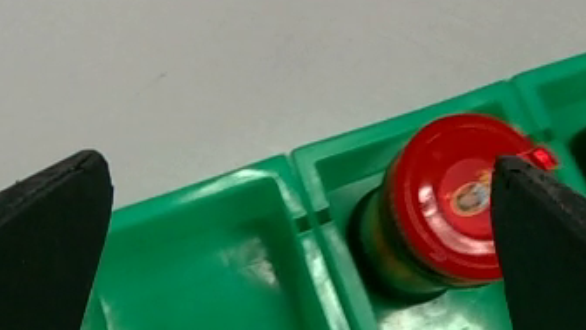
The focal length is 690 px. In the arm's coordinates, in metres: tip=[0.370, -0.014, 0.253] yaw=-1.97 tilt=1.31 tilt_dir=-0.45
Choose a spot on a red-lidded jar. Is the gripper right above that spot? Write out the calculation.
Red-lidded jar: pixel (463, 199)
Going straight down, the gripper lands at: (244, 303)
Offset right in the picture ≈ 0.075 m
Offset up in the picture ≈ 0.023 m
Picture right, in the arm's axes = (cos(yaw), sin(yaw)) = (cos(-1.97), sin(-1.97)) = (-0.389, -0.921)
Picture up, in the arm's axes = (-sin(yaw), cos(yaw)) = (0.921, -0.389)
Move = offset right × picture right + offset up × picture up = 0.075 × (-0.389, -0.921) + 0.023 × (0.921, -0.389) = (-0.008, -0.078) m
Goal = tip + move = (0.370, -0.014) + (-0.008, -0.078) = (0.362, -0.092) m
Distance to move = √((-0.008)² + (-0.078)²) = 0.078 m
Lined up (within 0.02 m)? 0.078 ≥ 0.02, so no
